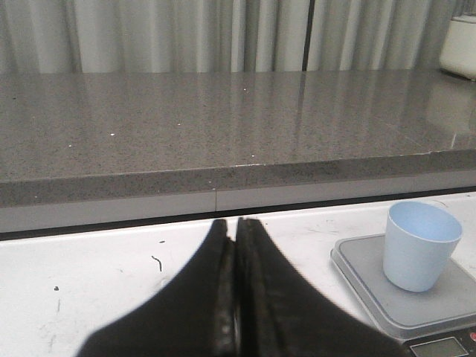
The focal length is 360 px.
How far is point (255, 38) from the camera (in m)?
1.157
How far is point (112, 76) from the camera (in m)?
1.048
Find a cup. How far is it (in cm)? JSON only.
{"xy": [420, 246], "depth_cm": 37.8}
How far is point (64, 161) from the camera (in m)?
0.563
